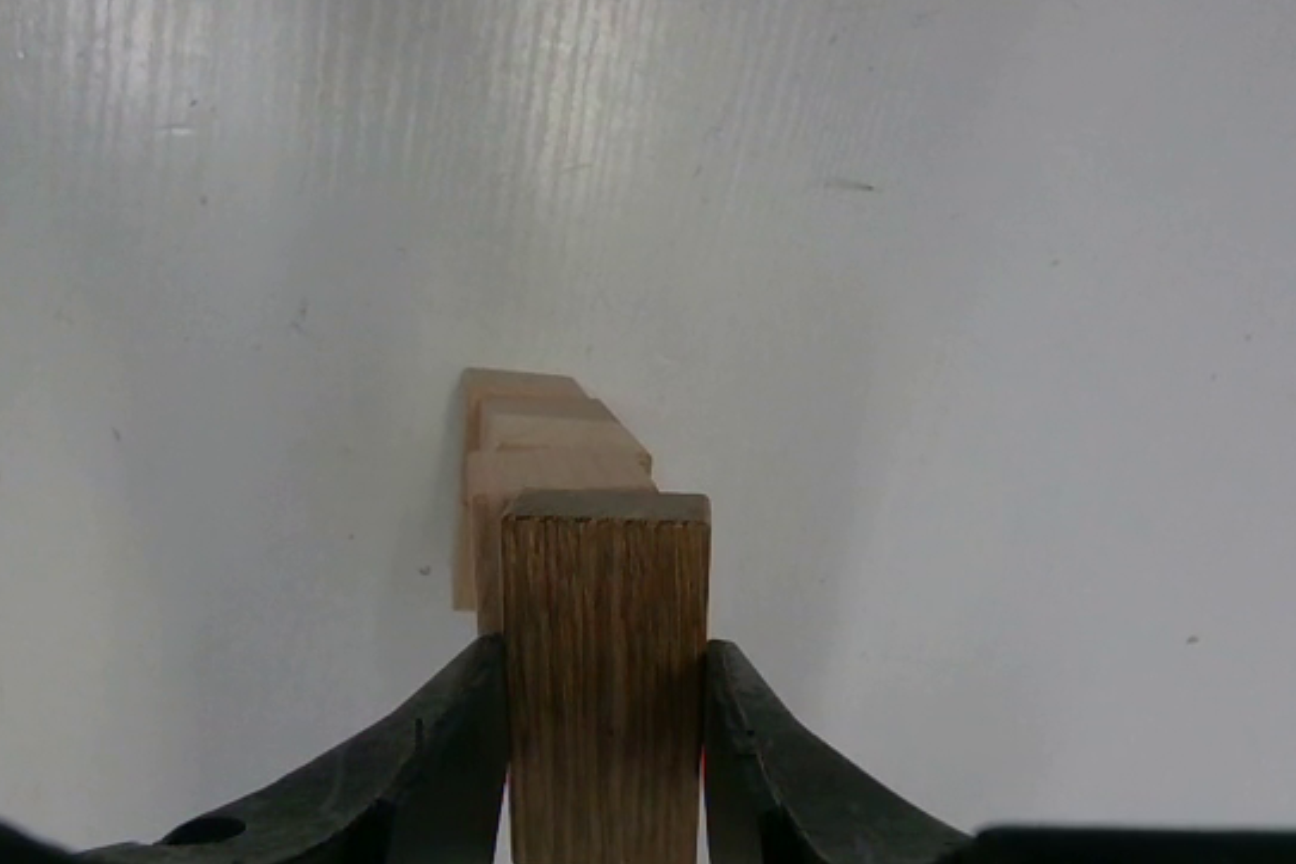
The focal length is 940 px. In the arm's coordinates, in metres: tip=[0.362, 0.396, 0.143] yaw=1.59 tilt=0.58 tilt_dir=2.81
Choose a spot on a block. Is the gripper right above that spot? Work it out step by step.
Block: at (607, 569)
Going straight down, the gripper lands at: (606, 655)
Gap right in the picture ~ -0.002 m
Gap up in the picture ~ 0.019 m
Picture right, in the arm's axes = (cos(yaw), sin(yaw)) = (cos(1.59), sin(1.59)) = (-0.019, 1.000)
Picture up, in the arm's axes = (-sin(yaw), cos(yaw)) = (-1.000, -0.019)
Move = gap right * picture right + gap up * picture up = -0.002 * (-0.019, 1.000) + 0.019 * (-1.000, -0.019) = (-0.019, -0.002) m
Goal = tip + move = (0.362, 0.396) + (-0.019, -0.002) = (0.343, 0.394) m
Distance to move = sqrt((-0.019)**2 + (-0.002)**2) = 0.019 m
Lined up (within 0.02 m)? 0.019 < 0.02, so yes
